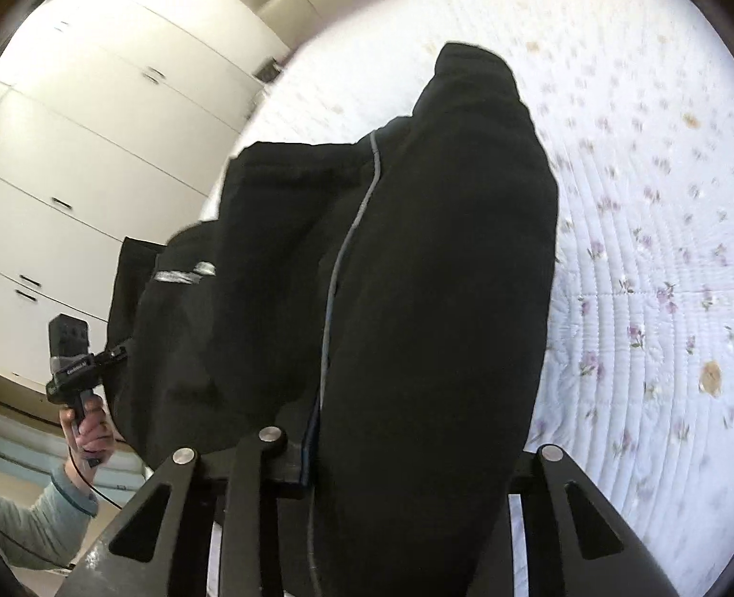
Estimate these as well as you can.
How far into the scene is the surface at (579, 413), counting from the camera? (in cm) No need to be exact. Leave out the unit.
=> 13
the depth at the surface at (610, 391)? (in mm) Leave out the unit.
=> 123
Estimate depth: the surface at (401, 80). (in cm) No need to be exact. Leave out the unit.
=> 39
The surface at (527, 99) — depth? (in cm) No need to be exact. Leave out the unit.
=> 23
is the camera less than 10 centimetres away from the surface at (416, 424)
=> Yes.
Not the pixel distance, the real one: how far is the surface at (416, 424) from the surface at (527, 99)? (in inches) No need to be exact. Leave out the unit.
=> 13
